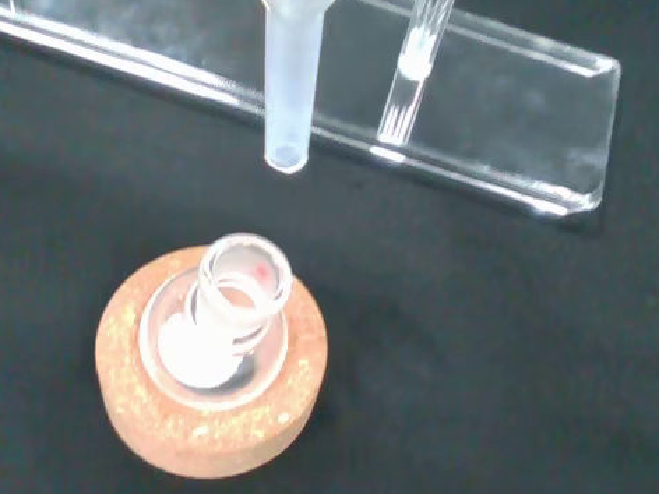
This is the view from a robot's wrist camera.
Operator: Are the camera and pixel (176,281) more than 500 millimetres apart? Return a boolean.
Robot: False
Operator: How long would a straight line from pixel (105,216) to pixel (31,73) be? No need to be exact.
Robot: Looks like 8 centimetres.
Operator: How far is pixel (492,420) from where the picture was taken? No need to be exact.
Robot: Pixel (492,420) sits about 33 centimetres away.
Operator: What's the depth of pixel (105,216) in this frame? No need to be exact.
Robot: The depth is 35 centimetres.
